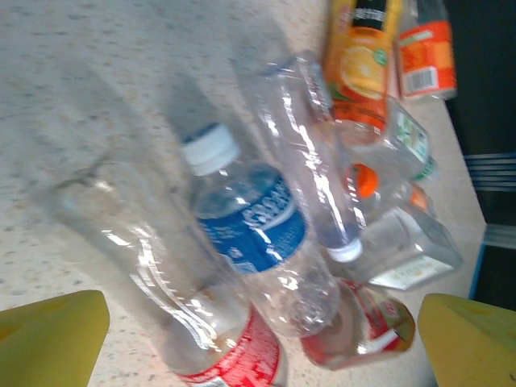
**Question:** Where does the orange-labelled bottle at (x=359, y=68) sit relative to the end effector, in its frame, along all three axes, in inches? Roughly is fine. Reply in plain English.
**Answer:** It's 3 inches to the right, 2 inches up and 8 inches forward.

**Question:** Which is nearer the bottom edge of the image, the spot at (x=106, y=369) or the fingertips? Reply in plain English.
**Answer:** The spot at (x=106, y=369) is closer to the bottom edge than the fingertips.

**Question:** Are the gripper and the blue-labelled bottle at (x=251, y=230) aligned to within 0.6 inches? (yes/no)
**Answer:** no

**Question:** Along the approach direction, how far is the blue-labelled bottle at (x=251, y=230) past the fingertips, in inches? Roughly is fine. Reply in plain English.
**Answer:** That'd be 3 inches.

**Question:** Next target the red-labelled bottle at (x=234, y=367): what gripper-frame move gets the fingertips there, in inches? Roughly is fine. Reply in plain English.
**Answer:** Shift 1 inch to the left, 4 inches down and 2 inches forward.

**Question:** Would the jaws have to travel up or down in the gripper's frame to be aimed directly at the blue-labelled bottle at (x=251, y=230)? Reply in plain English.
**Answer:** In gripper coordinates, pointing straight at the blue-labelled bottle at (x=251, y=230) requires the gripper to move down.

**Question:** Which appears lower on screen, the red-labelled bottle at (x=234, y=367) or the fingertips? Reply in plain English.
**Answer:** In the frame, the red-labelled bottle at (x=234, y=367) appears lower than the fingertips.

